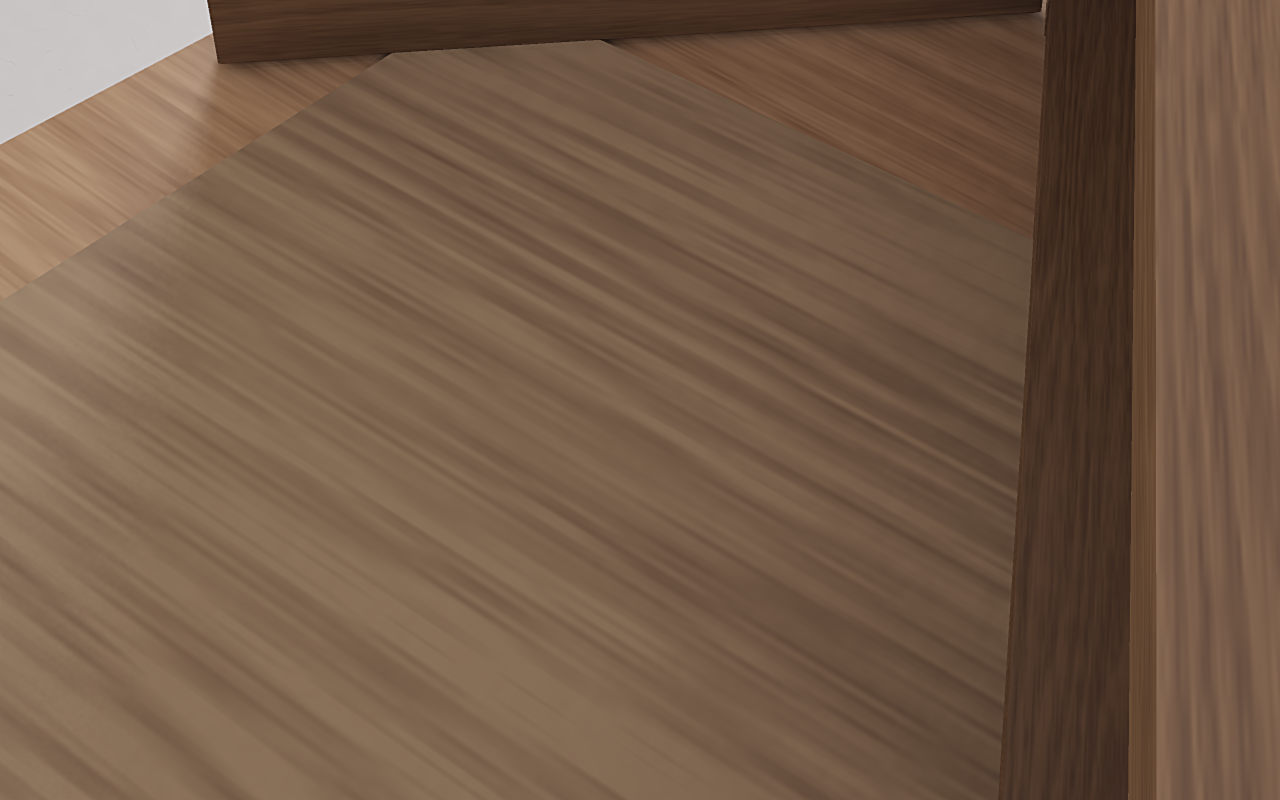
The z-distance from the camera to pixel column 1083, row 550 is 46.4 centimeters.
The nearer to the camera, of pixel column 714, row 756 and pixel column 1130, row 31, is pixel column 714, row 756.
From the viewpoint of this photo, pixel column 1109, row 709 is 43.2 centimeters away.
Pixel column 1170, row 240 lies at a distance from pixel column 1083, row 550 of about 24.0 centimeters.
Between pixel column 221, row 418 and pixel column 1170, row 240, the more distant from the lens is pixel column 221, row 418.
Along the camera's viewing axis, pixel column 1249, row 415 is 21.2 centimeters out.
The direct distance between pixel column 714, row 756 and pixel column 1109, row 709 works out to 8.0 centimeters.
